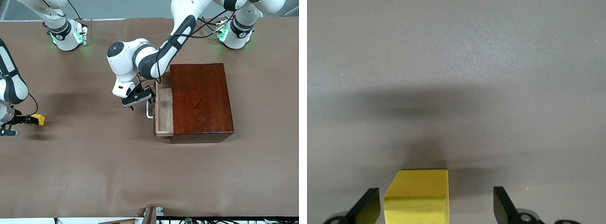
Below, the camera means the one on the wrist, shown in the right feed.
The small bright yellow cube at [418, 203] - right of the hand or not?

No.

